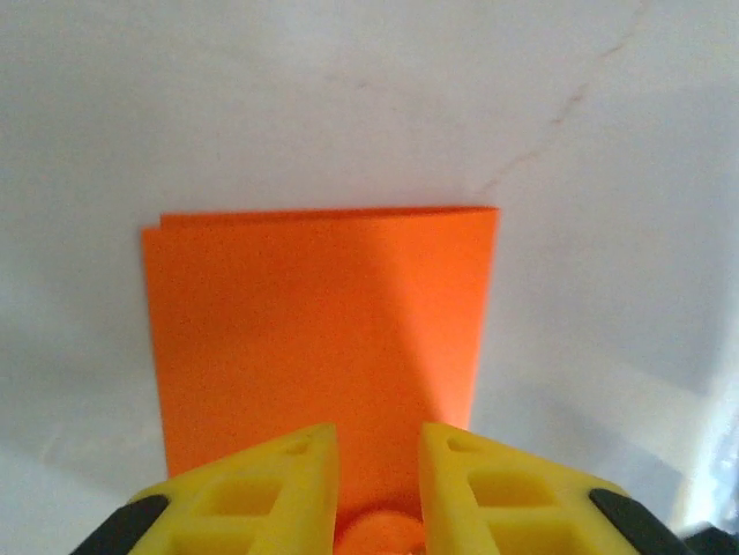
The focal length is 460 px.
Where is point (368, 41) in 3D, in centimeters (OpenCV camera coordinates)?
(0.0, -5.6, 10.8)

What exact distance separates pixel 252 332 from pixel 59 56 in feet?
0.223

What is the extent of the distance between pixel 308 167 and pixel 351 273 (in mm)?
31

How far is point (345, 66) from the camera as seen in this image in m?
0.107

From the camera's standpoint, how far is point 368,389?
0.140 m

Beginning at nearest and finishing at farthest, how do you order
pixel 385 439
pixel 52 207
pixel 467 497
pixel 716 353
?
pixel 467 497 < pixel 52 207 < pixel 385 439 < pixel 716 353

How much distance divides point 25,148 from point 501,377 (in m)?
0.158

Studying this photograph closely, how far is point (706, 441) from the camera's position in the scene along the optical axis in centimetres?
31.8

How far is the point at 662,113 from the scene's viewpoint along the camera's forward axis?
0.587 ft

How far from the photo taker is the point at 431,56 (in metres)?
0.118

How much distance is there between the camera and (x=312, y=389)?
0.421 feet

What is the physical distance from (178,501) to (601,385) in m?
0.207

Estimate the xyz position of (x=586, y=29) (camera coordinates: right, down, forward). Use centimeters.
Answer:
(6.9, -7.9, 14.4)

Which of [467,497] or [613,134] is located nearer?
[467,497]

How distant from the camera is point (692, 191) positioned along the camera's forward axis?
20.9cm

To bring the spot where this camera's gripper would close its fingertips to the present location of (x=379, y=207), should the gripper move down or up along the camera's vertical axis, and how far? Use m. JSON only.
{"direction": "up", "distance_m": 0.054}

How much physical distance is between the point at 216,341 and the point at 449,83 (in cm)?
9.1

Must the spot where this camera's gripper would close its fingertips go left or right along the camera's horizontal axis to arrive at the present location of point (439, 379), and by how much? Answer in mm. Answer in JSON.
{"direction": "right", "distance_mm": 22}

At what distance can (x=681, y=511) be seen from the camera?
334mm

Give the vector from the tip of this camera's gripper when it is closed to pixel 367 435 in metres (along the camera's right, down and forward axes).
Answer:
(-0.002, 0.016, 0.051)

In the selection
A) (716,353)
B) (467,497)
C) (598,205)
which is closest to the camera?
(467,497)

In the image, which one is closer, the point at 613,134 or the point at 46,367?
the point at 46,367

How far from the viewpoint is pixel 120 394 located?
0.334ft

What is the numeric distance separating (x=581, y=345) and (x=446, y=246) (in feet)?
0.321

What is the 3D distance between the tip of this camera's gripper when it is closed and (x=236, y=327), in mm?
45

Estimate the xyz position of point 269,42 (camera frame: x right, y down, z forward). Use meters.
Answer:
(-0.022, -0.050, 0.097)

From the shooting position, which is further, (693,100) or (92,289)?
(693,100)
